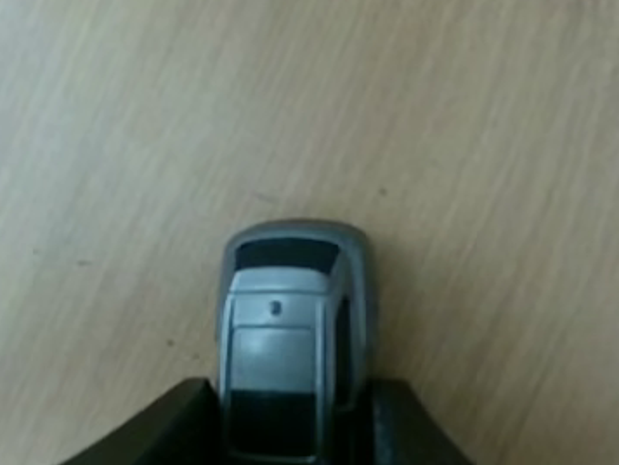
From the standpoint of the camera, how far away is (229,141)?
4.84 inches

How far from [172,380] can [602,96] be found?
90 millimetres

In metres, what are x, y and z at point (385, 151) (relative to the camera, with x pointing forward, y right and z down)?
(0.116, 0.013, -0.014)

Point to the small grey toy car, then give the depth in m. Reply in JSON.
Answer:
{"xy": [278, 320], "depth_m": 0.102}

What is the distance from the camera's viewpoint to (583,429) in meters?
0.108

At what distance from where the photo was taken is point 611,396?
0.349ft

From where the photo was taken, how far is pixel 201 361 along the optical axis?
0.406ft

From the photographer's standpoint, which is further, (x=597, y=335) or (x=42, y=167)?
(x=42, y=167)

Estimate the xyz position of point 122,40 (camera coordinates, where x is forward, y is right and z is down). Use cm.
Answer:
(12.8, -3.5, -3.6)

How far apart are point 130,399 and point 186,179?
42 millimetres

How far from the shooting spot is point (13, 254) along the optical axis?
0.133m

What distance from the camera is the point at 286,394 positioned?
10.2 cm

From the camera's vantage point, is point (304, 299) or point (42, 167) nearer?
point (304, 299)

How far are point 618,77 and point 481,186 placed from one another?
0.029 meters

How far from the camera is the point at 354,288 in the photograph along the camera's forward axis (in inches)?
4.18

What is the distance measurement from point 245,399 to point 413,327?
0.031m

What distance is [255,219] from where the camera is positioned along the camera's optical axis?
122mm

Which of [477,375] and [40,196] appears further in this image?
[40,196]
